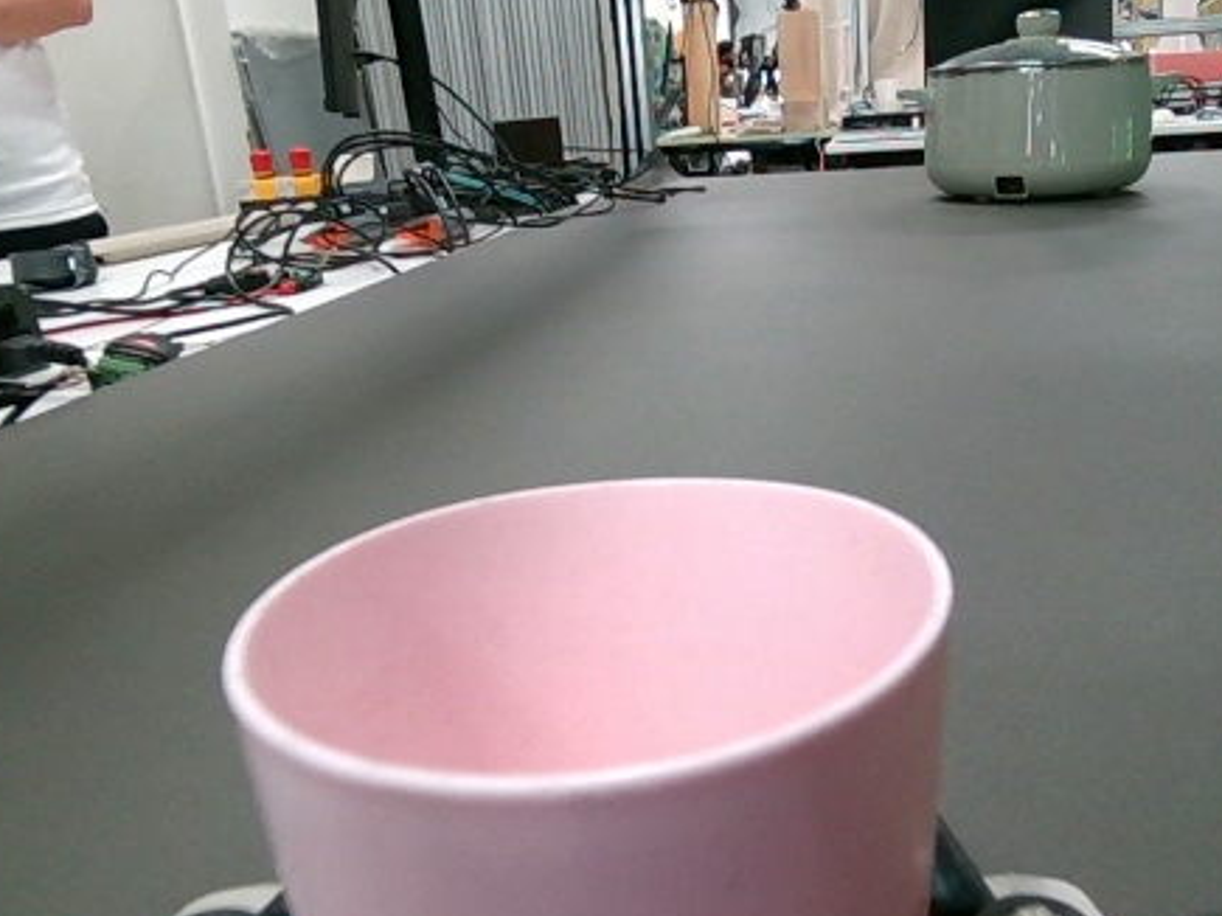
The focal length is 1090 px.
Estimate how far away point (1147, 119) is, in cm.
116.8
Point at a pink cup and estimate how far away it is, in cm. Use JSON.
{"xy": [594, 743], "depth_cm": 13.5}
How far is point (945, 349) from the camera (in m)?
0.548
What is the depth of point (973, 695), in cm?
23.9
